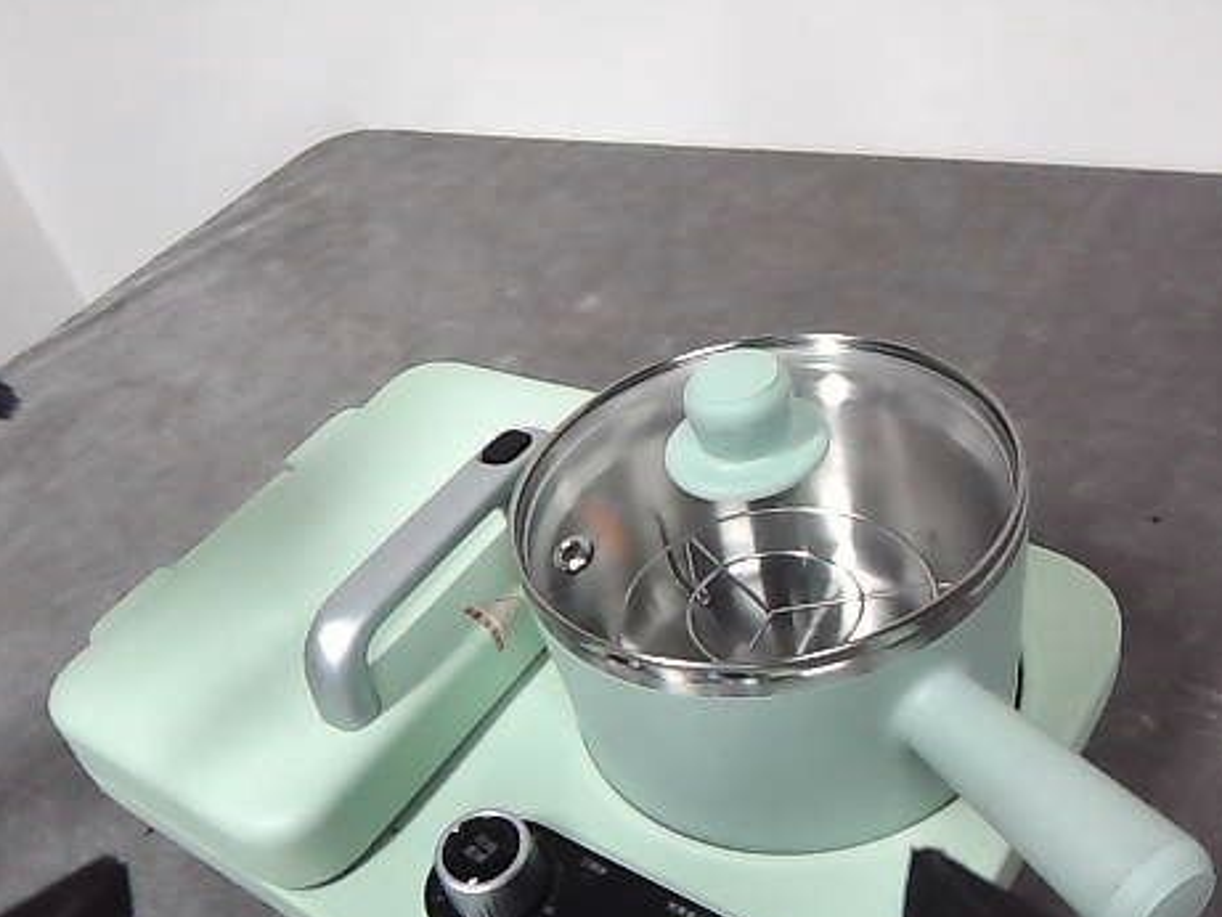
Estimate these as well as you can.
If the robot must leave behind whichever item appears nearer the bottom of the photo, which of the lid or the knob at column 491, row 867 does it take?
[A] the lid [B] the knob
-> A
Centered and lined up on top of the knob, would the lid extend past both ends of it?
[A] no [B] yes
-> B
If you rotated this photo by 180 degrees, would the knob be the lower of the two, compared with the lid?
[A] no [B] yes
-> A
If a gripper meant to grasp the rightmost of the knob or the lid in the image slipped onto the other one, which did it end up grasping?
[A] the knob [B] the lid
-> A
If a list named the lid as the bulky one and the knob as the compact one, would the list contain an error?
[A] yes [B] no
-> B
Which way, left or right, would the knob travel in the picture if someone kicked it straight away from the lid?
[A] right [B] left
-> B
